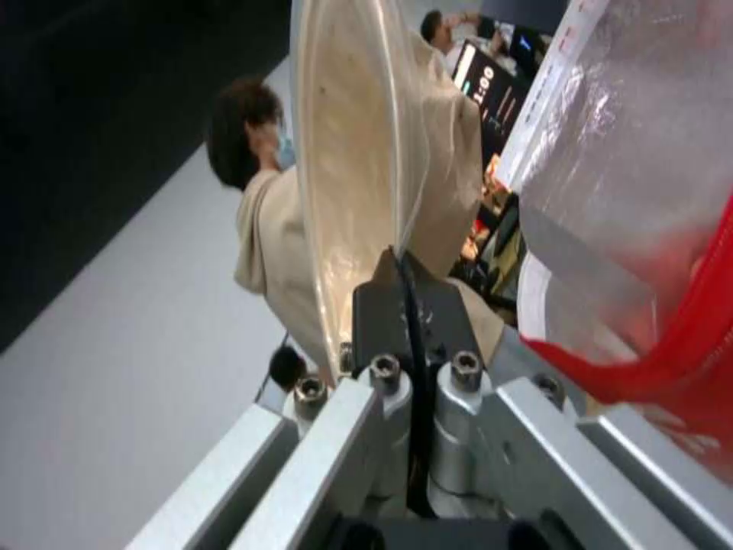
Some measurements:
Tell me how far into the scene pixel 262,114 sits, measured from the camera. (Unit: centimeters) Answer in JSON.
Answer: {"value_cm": 105.9}
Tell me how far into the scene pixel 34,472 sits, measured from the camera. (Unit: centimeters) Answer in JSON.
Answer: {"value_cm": 252.2}
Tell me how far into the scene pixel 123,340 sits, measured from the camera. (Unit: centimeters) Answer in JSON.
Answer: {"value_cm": 289.5}
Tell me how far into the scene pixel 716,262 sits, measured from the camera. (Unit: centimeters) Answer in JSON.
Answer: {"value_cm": 16.6}
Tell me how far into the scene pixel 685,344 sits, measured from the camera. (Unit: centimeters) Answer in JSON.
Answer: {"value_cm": 18.3}
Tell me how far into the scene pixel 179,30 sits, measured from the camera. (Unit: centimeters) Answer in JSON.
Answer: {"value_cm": 340.8}
